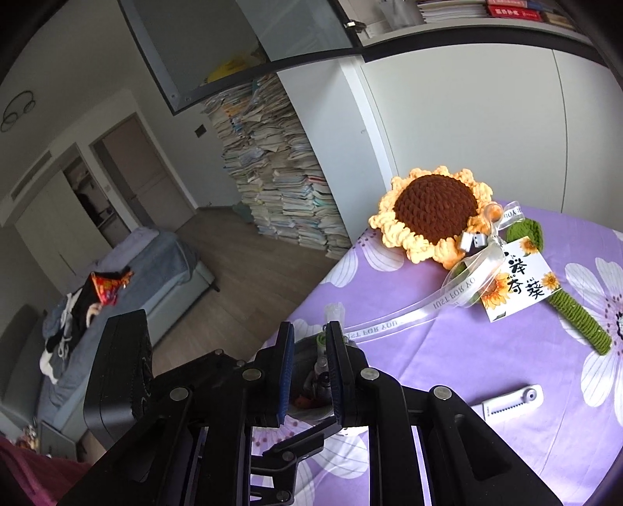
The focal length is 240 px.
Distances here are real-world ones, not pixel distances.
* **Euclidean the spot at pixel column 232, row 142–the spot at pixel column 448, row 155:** 1.107m
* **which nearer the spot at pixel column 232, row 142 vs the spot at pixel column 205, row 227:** the spot at pixel column 232, row 142
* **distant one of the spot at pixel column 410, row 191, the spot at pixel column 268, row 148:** the spot at pixel column 268, row 148
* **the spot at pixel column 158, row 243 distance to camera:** 1.356m
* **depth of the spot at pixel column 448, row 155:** 0.514m
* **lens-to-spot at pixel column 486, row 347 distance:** 0.193m
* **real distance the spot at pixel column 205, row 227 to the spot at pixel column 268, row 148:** 1.908m
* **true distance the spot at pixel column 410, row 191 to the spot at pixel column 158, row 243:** 1.544m
